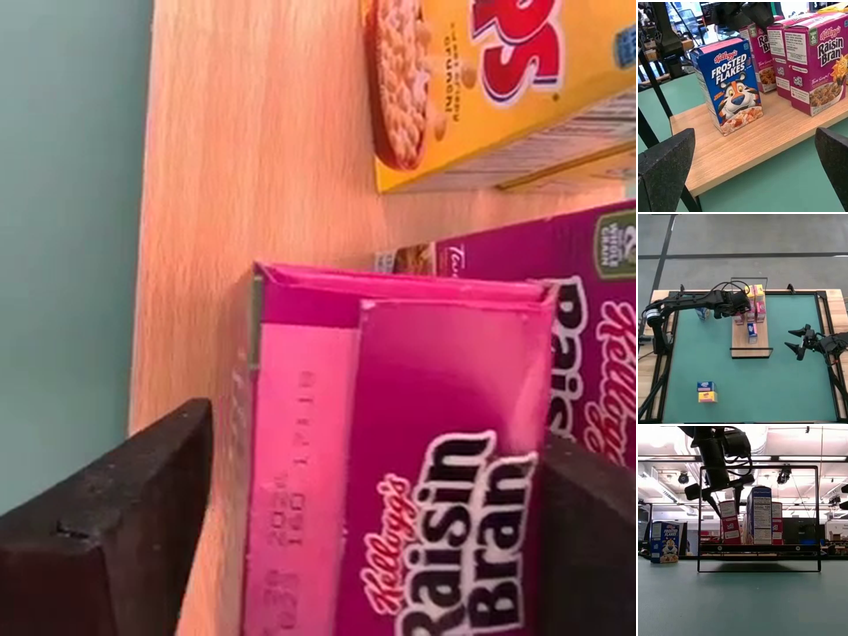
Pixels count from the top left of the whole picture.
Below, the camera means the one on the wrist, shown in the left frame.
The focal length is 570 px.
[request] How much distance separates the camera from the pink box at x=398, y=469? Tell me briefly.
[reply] 76 millimetres, roughly.
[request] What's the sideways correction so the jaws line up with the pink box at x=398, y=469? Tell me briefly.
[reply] 5 millimetres right, roughly.
